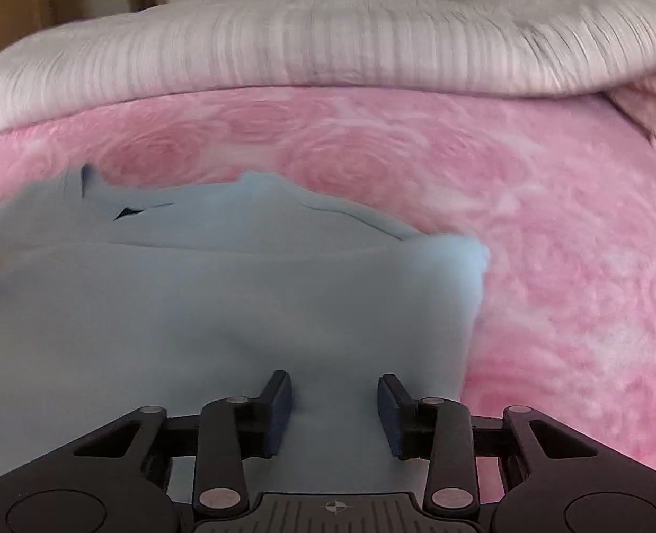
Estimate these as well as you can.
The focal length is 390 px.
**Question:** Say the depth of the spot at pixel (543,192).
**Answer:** 24.6 cm.

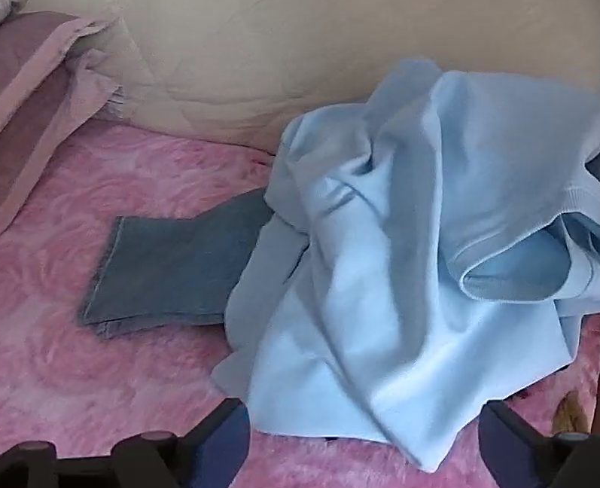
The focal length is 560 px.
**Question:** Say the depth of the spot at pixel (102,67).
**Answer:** 78.3 cm.

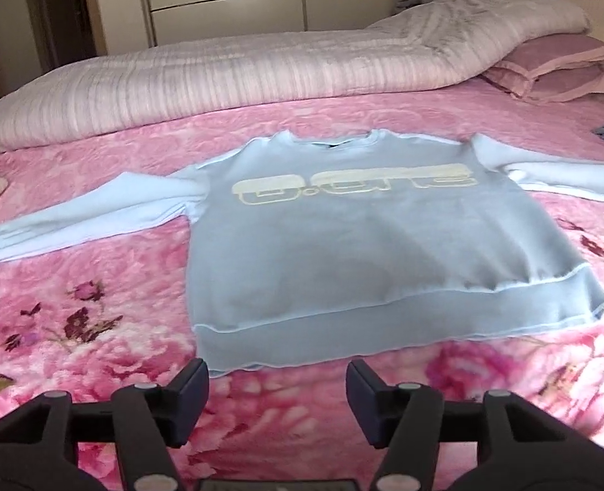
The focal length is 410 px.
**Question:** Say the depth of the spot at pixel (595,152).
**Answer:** 71.4 cm.

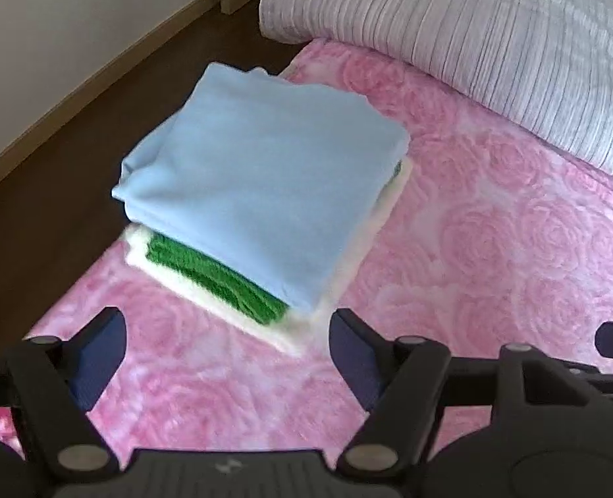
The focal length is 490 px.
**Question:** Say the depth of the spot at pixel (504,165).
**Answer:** 77.8 cm.

